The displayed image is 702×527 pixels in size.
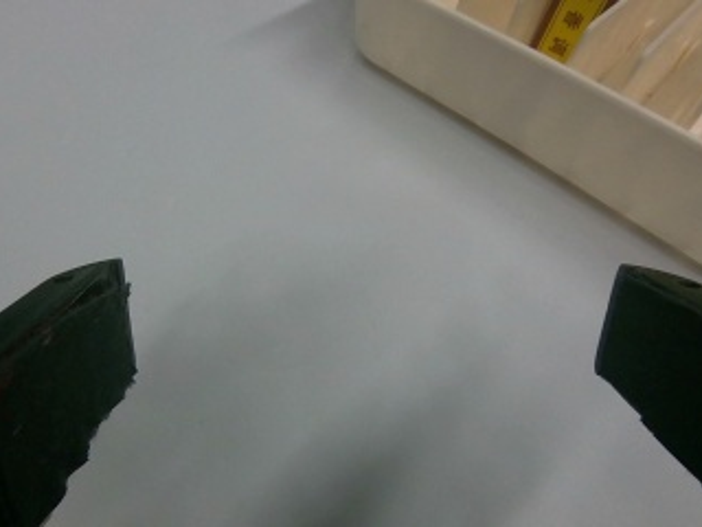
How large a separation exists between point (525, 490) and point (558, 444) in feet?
0.064

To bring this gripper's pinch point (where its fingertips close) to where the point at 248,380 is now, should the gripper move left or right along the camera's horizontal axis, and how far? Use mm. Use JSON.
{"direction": "left", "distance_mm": 36}

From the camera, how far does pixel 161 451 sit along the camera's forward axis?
141 mm

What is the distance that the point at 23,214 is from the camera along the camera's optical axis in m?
0.183

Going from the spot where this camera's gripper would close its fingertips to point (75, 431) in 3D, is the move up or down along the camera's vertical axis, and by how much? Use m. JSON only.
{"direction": "down", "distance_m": 0.018}

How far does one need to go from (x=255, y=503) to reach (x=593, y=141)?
176mm

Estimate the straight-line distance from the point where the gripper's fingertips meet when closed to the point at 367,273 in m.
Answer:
0.071

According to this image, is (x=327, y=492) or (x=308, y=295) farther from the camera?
(x=308, y=295)

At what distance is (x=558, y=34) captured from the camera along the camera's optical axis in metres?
0.203

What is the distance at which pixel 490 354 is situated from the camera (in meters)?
0.171

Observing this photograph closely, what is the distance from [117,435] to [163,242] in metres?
0.074

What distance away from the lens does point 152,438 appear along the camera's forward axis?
0.143 meters

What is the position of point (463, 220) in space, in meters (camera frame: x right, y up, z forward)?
(0.047, 0.018, 0.204)

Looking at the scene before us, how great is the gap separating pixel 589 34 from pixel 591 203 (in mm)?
70

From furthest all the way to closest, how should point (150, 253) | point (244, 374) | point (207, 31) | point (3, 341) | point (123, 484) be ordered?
point (207, 31)
point (150, 253)
point (244, 374)
point (123, 484)
point (3, 341)

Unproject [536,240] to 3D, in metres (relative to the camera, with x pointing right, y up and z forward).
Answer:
(0.076, 0.010, 0.202)

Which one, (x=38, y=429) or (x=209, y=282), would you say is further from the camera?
(x=209, y=282)

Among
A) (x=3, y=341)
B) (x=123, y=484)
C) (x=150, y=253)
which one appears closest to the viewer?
(x=3, y=341)

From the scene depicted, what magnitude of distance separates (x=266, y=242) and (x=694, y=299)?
0.141 metres

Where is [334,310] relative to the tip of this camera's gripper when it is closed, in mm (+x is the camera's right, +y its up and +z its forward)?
(-8, -10, 61)

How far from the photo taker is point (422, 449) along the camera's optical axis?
0.495 ft

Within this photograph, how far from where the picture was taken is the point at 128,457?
0.139 m

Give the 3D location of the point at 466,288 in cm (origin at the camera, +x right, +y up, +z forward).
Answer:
(4.4, -1.0, 18.6)

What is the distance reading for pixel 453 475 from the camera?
147 millimetres

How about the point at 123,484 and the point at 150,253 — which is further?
the point at 150,253

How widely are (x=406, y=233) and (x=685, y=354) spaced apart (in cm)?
12.7

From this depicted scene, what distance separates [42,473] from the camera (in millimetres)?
61
